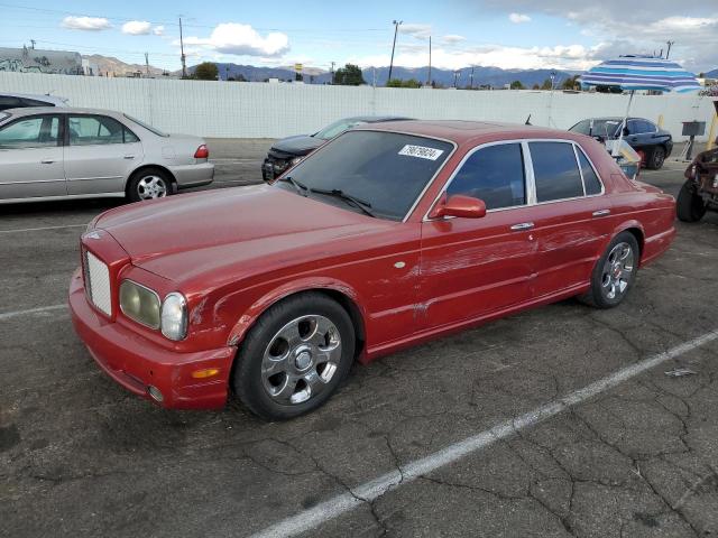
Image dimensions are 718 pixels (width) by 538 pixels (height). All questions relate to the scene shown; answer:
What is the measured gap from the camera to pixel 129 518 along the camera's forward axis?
2475 mm

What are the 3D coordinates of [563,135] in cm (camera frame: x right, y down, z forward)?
(164, -108, 469)

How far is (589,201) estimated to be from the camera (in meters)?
4.66

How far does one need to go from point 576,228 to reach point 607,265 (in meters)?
0.76

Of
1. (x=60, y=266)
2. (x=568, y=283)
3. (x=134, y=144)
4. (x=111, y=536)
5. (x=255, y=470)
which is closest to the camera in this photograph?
(x=111, y=536)

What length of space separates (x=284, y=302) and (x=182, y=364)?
1.95 feet

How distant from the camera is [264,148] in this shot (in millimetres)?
19625

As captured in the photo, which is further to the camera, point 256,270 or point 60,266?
point 60,266

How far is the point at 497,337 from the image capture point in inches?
177

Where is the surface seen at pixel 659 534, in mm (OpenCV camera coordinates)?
(1287, 1138, 2506)

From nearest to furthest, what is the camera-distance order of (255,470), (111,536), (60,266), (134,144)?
(111,536), (255,470), (60,266), (134,144)

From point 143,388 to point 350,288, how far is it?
3.87 feet

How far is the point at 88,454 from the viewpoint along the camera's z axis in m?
2.88

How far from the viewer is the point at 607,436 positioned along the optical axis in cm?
323

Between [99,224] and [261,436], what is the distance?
167cm

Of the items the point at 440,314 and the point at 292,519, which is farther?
the point at 440,314

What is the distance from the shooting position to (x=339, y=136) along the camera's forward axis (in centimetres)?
469

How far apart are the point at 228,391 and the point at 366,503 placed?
949 millimetres

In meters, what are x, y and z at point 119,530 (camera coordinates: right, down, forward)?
(-0.99, 1.08, 2.40)

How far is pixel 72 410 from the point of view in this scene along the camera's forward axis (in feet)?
10.7

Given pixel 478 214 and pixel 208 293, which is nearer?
pixel 208 293

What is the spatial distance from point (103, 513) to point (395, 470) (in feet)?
4.34

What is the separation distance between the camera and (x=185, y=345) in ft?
9.09
